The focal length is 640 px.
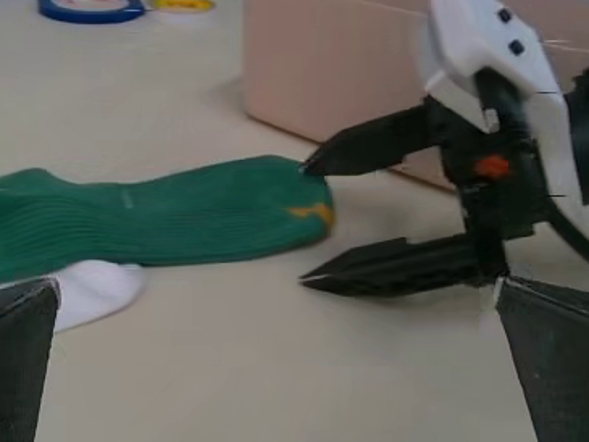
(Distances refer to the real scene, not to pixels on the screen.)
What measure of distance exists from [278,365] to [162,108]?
0.272m

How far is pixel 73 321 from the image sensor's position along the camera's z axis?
24.8 cm

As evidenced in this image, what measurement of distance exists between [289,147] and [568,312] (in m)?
0.350

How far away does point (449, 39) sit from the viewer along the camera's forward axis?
222 millimetres

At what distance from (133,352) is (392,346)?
104 millimetres

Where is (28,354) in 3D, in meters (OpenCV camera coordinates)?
(-0.036, 0.018, 0.084)

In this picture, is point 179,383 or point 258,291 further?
point 258,291

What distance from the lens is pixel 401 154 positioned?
12.42 inches

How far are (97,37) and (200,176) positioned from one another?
0.325 meters

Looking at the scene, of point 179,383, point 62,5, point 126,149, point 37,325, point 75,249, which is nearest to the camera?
point 37,325

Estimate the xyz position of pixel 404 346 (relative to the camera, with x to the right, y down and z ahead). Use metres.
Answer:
(0.043, 0.051, 0.266)

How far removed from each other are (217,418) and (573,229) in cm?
14.6

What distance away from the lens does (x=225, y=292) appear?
0.921ft

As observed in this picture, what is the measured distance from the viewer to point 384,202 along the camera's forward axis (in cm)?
37.2

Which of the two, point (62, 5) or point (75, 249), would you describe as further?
point (62, 5)

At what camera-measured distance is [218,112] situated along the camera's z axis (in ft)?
1.532

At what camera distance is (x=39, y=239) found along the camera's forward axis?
0.278 metres

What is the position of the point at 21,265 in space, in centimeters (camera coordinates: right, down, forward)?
(-11.8, 1.9, 26.7)

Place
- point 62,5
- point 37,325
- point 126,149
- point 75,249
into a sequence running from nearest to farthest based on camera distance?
point 37,325 → point 75,249 → point 126,149 → point 62,5

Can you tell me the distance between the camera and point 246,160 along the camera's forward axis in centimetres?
37.3

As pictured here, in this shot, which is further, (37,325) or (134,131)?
(134,131)

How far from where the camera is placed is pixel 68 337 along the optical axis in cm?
24.2

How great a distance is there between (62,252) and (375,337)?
140mm
